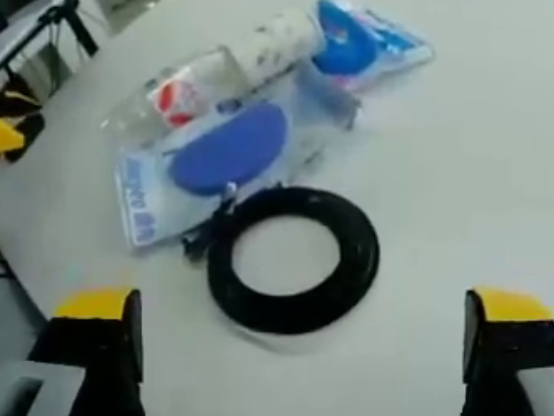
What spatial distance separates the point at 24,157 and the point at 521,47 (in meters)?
0.689

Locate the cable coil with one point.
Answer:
[292,254]

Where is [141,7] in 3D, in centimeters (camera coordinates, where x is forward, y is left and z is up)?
(330.8, 159.1, 217.4)

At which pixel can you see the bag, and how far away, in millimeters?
(222, 156), 290 millimeters

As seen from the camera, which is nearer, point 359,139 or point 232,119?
point 359,139

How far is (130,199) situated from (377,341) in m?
0.218

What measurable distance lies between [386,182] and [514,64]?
0.180 m

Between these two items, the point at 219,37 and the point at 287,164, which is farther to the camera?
the point at 219,37

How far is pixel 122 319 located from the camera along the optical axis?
0.090 metres

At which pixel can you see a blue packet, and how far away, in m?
(371, 42), 0.292 m

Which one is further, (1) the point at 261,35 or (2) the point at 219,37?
(2) the point at 219,37

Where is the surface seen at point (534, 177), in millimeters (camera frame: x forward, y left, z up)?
(196, -176, 11)

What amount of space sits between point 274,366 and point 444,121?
215 millimetres

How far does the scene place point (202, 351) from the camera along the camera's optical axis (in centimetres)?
21.3

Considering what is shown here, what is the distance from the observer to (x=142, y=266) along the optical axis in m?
0.267

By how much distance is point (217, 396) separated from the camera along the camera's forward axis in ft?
0.635

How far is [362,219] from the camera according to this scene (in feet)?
0.721

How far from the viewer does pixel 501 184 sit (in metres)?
0.204

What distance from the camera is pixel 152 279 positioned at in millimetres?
257

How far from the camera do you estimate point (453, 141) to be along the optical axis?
0.776ft
